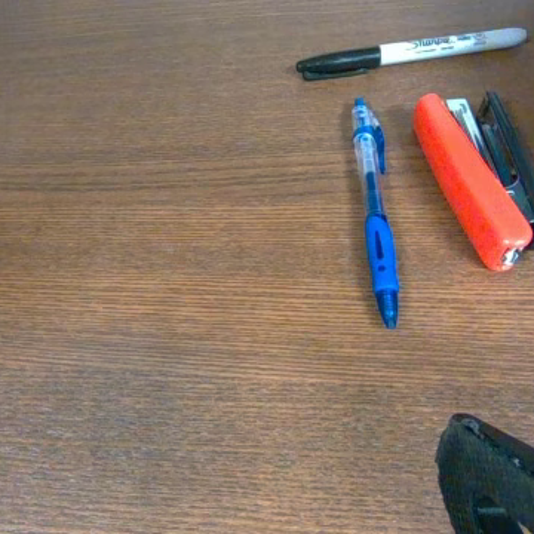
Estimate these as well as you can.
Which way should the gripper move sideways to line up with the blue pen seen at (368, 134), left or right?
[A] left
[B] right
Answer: B
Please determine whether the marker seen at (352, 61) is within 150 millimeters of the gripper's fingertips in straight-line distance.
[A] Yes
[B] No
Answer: B
